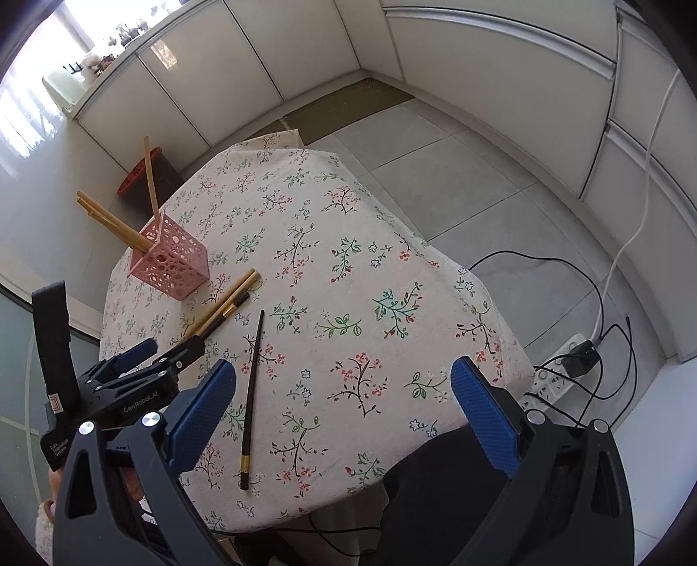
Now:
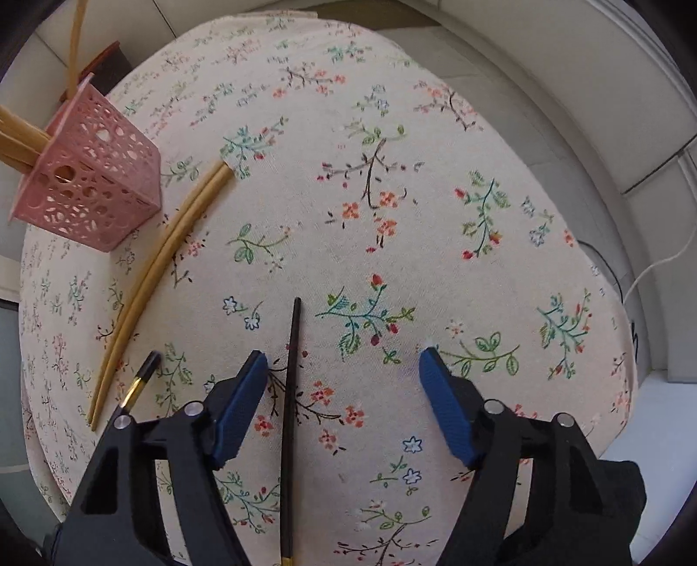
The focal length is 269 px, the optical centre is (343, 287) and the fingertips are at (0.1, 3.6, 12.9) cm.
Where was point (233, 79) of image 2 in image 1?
[240, 204]
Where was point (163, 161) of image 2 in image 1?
[208, 254]
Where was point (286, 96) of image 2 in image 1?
[265, 215]
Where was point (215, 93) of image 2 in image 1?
[232, 213]
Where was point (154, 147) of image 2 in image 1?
[203, 246]
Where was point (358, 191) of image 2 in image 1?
[289, 261]
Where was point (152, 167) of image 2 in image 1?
[203, 257]
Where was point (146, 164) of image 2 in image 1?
[199, 255]
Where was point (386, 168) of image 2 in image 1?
[302, 248]
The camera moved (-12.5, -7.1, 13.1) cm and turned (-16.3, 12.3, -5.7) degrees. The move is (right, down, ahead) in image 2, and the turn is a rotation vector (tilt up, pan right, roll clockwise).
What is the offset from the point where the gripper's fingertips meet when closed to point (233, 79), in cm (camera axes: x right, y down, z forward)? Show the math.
Same point in image 1: (240, 204)
Lens distortion: too large to triangulate
Estimated depth ≈ 16.9 cm
Right of the camera ≈ -9.8 cm
Down from the camera ≈ -18.4 cm
Offset = (right, down, depth) − fingertips = (-9.8, -18.4, 16.9) − (0.1, 3.6, 12.9) = (-9.9, -22.0, 4.0) cm
Between the fingers? no
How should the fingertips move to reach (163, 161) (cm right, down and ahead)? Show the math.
Same point in image 1: (208, 254)
Lens distortion: too large to triangulate
Estimated depth ≈ 15.8 cm
Right of the camera ≈ -14.1 cm
Down from the camera ≈ -9.8 cm
Offset = (right, down, depth) − fingertips = (-14.1, -9.8, 15.8) − (0.1, 3.6, 12.9) = (-14.2, -13.4, 2.9) cm
Between the fingers? no
